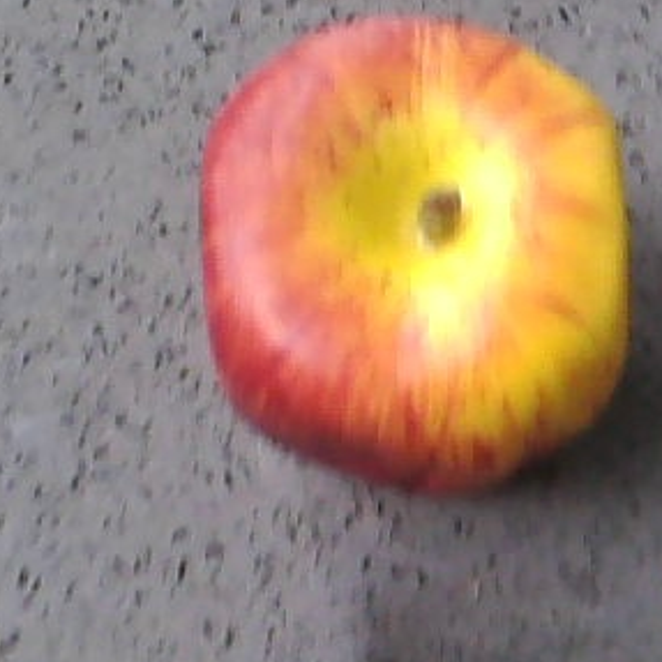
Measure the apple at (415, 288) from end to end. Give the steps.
True size ≈ 6.6 cm
Endpoints: (407, 18), (422, 491)
Apparent size = √((422 - 407)² + (491 - 18)²) = 473 px
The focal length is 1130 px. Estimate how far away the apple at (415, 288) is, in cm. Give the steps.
Depth = focal length · true size / apparent size = 1130 · 6.6 / 473 = 15.8 cm
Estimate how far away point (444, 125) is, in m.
0.16
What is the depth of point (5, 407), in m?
0.21
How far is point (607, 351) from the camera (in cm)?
15.5
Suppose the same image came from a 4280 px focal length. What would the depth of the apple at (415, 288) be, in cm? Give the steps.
Depth = focal length · true size / apparent size = 4280 · 6.6 / 473 = 59.7 cm
